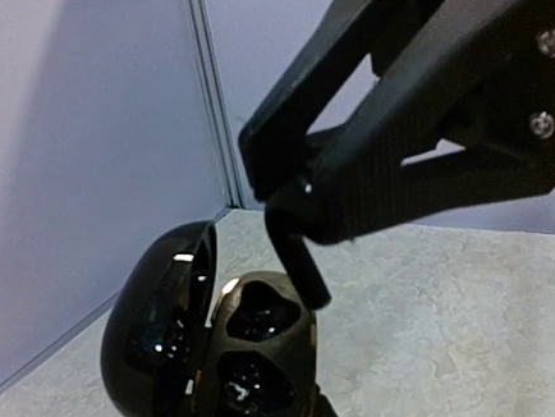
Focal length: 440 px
Determine the distance from the point at (x=109, y=177) to the point at (x=88, y=70).
[A] 8 centimeters
[B] 4 centimeters
[C] 18 centimeters
-> C
Is the point at (x=510, y=261) further back in the scene than the point at (x=1, y=287)?
[A] Yes
[B] No
-> A
So how far away from us is the point at (x=219, y=134) in this picture?
[A] 193 centimeters
[B] 95 centimeters
[C] 390 centimeters
-> B
